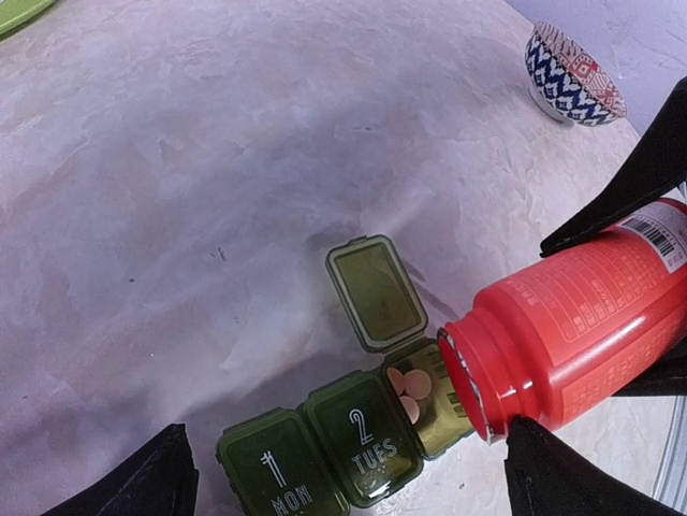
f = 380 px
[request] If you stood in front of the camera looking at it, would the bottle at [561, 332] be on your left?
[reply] Yes
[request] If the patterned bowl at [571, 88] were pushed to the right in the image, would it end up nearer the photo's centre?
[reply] No
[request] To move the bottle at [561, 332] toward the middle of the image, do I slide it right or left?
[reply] Left
